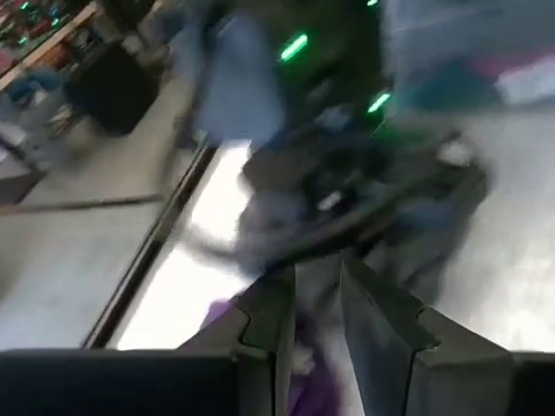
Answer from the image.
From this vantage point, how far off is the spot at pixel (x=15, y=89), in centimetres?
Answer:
Approximately 322.6 cm.
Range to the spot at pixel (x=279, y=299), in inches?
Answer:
Estimated at 3.0 in.
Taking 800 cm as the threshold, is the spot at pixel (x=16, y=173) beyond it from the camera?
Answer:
no
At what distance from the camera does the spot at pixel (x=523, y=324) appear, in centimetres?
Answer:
Maybe 23.1 cm.
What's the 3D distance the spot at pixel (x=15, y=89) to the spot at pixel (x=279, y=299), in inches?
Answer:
They're about 157.2 in apart.
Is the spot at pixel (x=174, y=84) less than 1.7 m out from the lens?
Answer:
no
